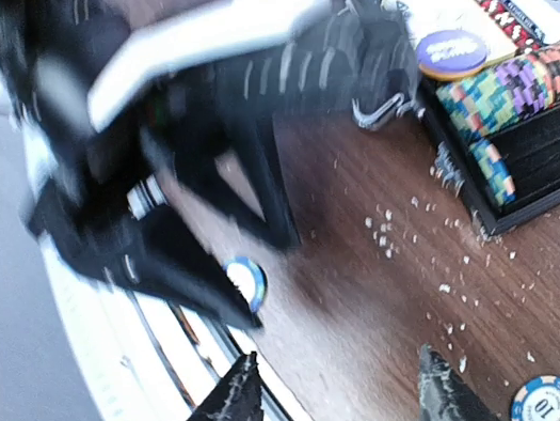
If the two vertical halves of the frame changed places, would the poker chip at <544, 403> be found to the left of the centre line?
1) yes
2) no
1)
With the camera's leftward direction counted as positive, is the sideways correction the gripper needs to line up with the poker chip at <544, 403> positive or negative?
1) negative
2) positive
1)
